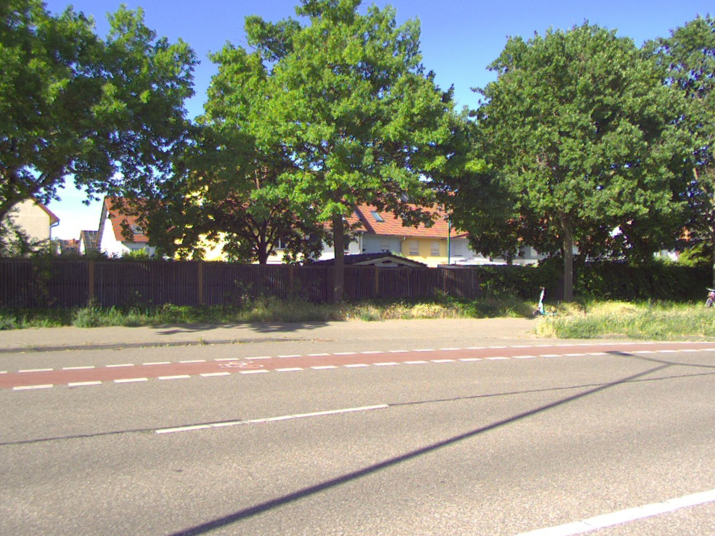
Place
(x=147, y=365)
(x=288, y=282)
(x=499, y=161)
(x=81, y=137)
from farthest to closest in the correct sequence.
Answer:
(x=499, y=161), (x=288, y=282), (x=81, y=137), (x=147, y=365)

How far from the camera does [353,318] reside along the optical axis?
18.9 metres

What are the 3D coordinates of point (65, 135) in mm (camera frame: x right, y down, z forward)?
(-7308, -3197, 12716)

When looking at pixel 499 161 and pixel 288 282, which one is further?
pixel 499 161

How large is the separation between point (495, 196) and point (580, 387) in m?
13.5

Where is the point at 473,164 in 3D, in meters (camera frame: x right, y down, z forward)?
(3.86, -3.33, 18.53)

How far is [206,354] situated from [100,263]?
973cm

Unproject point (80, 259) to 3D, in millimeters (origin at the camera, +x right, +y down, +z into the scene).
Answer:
(-9718, -307, 17844)

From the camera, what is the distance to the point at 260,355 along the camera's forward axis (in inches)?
424

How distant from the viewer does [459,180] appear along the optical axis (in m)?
19.4

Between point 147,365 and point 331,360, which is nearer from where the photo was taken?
point 147,365

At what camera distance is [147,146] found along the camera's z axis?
16909 mm

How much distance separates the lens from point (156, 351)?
11163 millimetres

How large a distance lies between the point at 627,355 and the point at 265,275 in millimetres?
13934

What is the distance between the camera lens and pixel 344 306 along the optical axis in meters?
20.1

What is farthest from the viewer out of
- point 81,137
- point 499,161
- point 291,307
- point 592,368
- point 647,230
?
point 647,230

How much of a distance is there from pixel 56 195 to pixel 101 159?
5.79 meters

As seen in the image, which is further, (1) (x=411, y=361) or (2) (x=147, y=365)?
(1) (x=411, y=361)

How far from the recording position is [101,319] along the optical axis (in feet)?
52.5

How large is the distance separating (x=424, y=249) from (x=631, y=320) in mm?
34813

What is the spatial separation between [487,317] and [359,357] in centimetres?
1089

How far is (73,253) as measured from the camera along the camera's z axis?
730 inches

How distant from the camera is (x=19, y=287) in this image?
55.0ft
